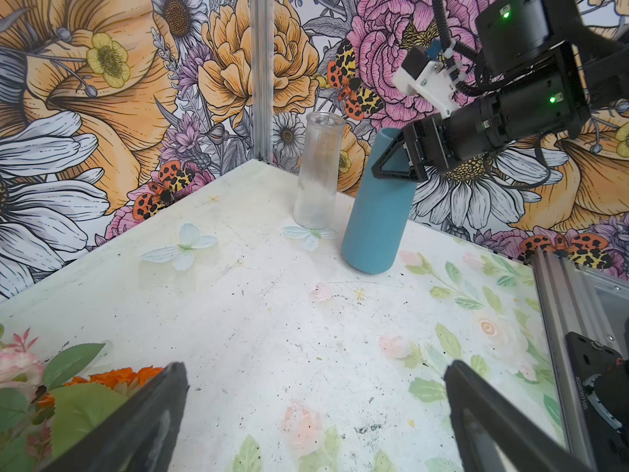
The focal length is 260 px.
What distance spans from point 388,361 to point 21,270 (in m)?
0.54

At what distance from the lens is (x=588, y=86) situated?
213mm

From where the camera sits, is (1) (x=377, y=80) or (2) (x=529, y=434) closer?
(2) (x=529, y=434)

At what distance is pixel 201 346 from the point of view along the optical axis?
35.4 cm

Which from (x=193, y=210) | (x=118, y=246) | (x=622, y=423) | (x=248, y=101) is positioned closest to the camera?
(x=622, y=423)

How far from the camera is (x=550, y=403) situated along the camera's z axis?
348 millimetres

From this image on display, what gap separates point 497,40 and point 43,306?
24.37 inches

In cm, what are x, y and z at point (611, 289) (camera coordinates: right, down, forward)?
(58.0, 9.7, 51.4)

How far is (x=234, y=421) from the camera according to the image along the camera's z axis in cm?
29.8

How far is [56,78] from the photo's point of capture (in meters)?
0.35

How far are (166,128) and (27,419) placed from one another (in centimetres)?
43.8

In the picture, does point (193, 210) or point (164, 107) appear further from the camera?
point (193, 210)

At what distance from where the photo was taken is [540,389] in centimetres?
35.9

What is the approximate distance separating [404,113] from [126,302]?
1.995 feet

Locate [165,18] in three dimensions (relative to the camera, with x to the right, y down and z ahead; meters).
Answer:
(-0.249, -0.341, 0.434)

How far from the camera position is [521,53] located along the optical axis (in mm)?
234

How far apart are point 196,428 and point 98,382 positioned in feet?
0.35

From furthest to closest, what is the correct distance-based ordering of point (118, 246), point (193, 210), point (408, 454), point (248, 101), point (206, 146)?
point (248, 101)
point (206, 146)
point (193, 210)
point (118, 246)
point (408, 454)

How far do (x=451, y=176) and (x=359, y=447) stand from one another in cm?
52.4

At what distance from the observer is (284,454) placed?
0.928ft

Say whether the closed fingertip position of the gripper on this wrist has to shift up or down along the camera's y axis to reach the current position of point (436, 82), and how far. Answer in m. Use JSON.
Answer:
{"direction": "up", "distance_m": 0.222}

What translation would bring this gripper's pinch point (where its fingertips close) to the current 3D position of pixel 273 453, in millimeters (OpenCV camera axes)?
(-43, 163, 187)

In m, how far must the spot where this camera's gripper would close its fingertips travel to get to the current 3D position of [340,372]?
0.28

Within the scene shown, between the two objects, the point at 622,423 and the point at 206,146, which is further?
the point at 206,146

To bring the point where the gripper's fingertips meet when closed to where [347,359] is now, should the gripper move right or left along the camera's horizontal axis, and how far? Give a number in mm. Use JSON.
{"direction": "right", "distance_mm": 44}

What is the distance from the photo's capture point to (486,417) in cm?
7.6

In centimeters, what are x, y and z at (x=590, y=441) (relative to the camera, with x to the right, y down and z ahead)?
(31.9, 22.2, 31.0)
